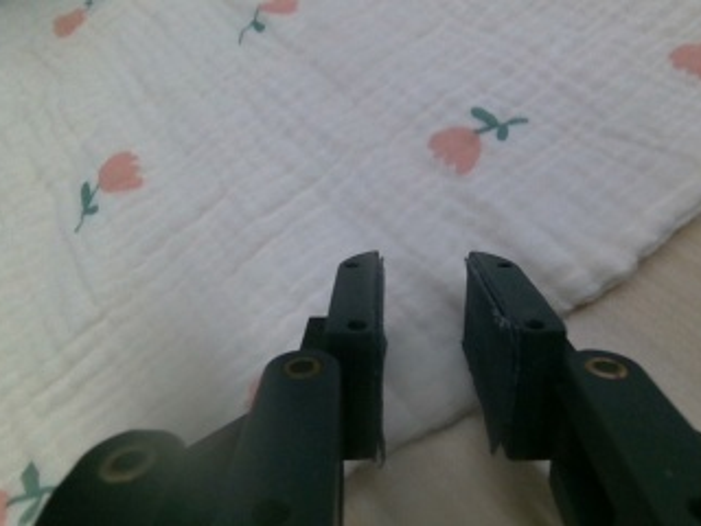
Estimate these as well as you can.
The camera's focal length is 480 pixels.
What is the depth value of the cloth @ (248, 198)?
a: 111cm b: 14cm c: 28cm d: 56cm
b

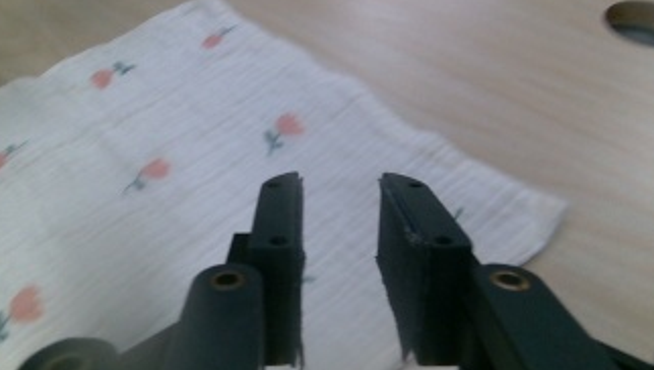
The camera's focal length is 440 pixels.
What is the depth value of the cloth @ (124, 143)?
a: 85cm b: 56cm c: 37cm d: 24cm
d

